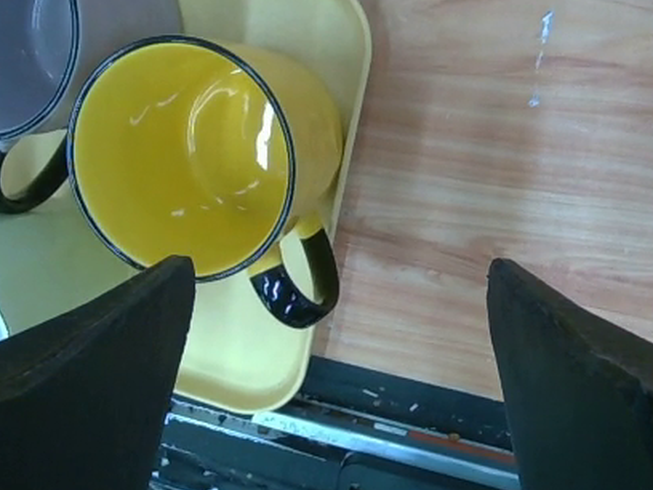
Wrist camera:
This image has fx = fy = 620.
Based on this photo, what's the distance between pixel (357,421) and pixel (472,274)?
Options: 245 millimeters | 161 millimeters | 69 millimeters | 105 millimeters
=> 105 millimeters
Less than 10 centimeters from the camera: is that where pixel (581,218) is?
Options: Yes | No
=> No
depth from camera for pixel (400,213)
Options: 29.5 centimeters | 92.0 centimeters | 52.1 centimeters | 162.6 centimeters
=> 29.5 centimeters
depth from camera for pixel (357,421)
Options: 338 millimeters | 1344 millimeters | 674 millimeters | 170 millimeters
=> 338 millimeters
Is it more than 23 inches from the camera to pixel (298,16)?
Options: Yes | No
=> No
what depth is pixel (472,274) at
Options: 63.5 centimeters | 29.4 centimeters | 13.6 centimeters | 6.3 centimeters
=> 29.4 centimeters
